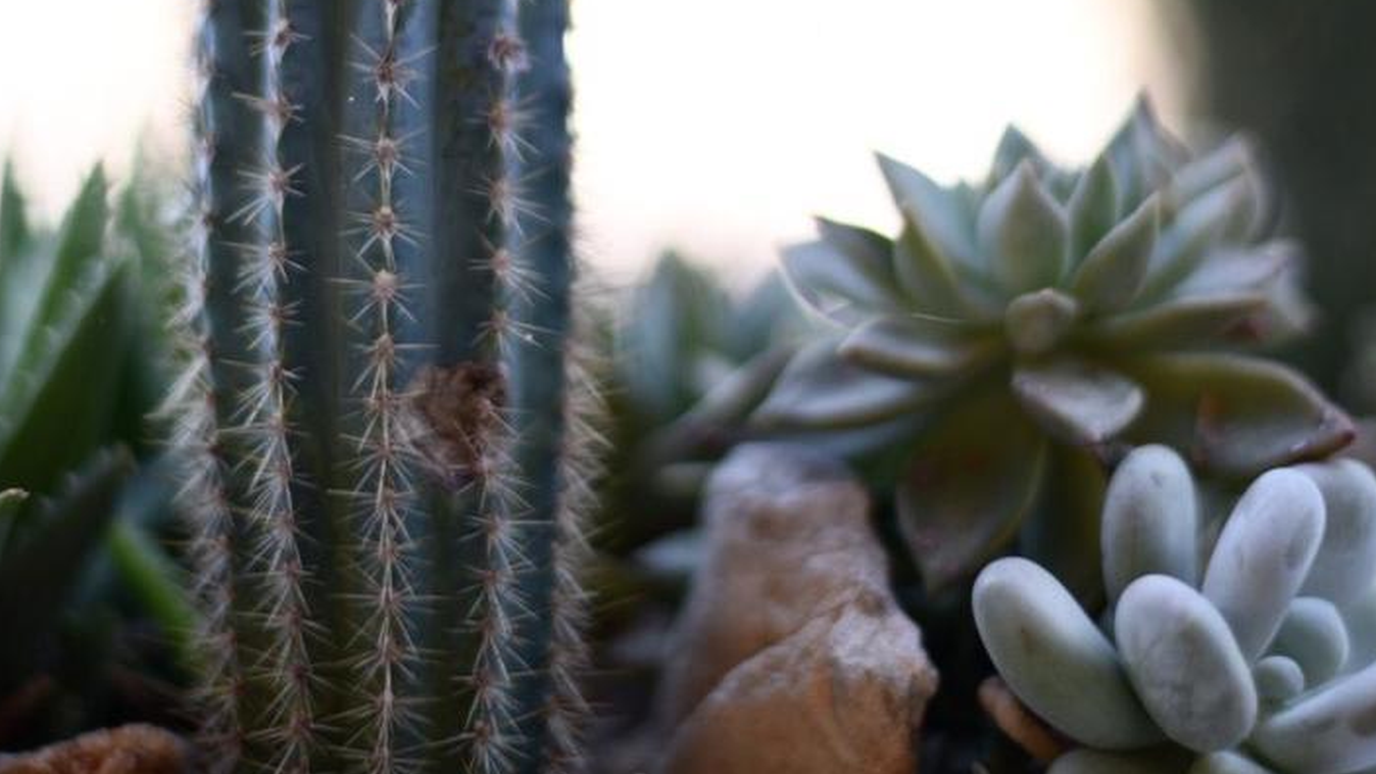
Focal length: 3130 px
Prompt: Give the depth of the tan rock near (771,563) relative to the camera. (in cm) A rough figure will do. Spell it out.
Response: thirty-eight centimetres

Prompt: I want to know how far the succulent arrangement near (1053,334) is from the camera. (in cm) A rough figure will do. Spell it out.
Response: thirty-eight centimetres

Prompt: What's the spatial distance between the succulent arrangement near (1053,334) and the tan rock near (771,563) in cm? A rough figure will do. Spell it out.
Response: four centimetres

